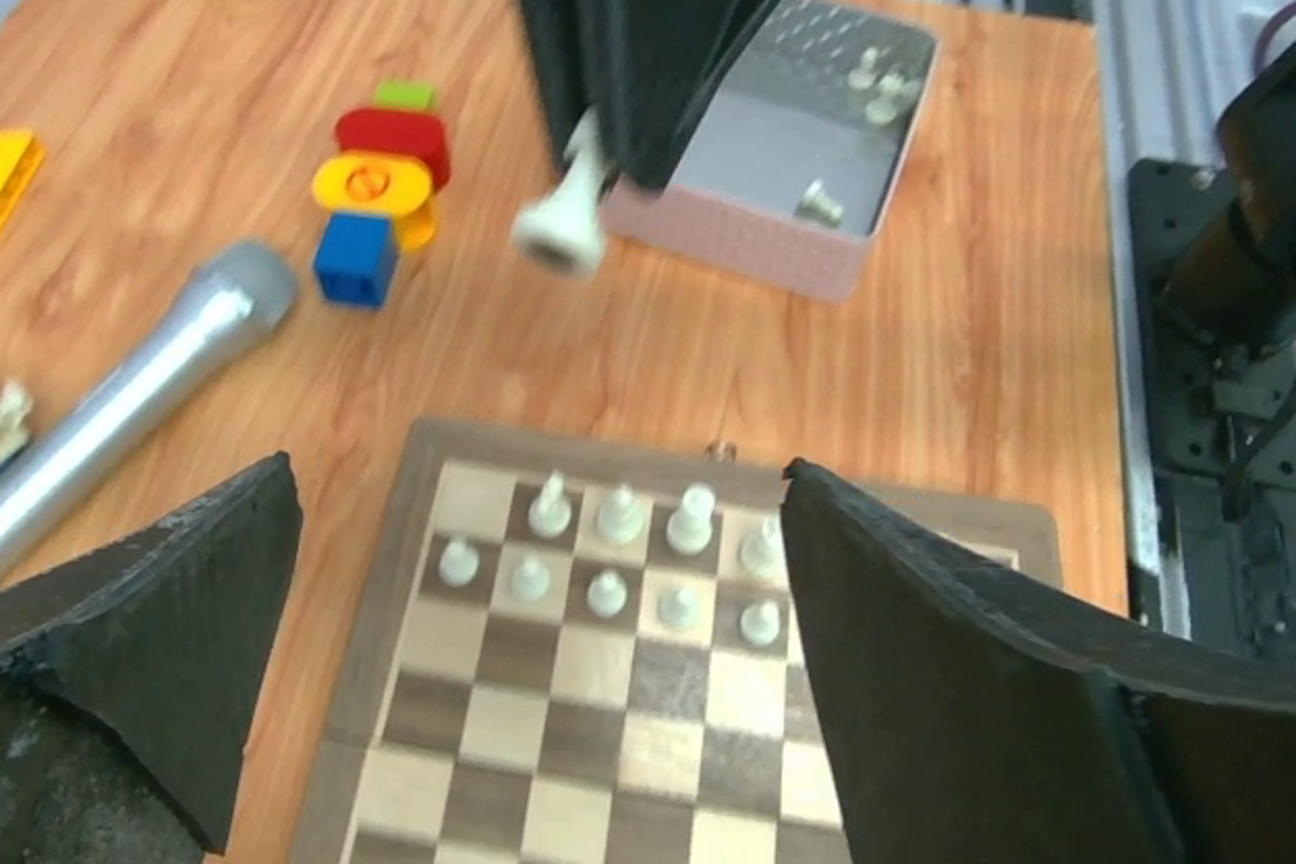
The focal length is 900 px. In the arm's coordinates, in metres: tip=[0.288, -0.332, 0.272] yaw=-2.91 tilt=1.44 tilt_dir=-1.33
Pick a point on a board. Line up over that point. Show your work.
Board: pixel (554, 734)
Going straight down, the gripper lands at: (579, 734)
Offset right in the picture: about -0.009 m
Offset up in the picture: about 0.000 m
Picture right, in the arm's axes = (cos(yaw), sin(yaw)) = (cos(-2.91), sin(-2.91)) = (-0.973, -0.230)
Picture up, in the arm's axes = (-sin(yaw), cos(yaw)) = (0.230, -0.973)
Move = offset right * picture right + offset up * picture up = -0.009 * (-0.973, -0.230) + 0.000 * (0.230, -0.973) = (0.009, 0.002) m
Goal = tip + move = (0.288, -0.332) + (0.009, 0.002) = (0.297, -0.330) m
Length of the move = sqrt(0.009^2 + 0.002^2) = 0.009 m
Lined up before moving (within 0.02 m)? 0.009 < 0.02, so yes
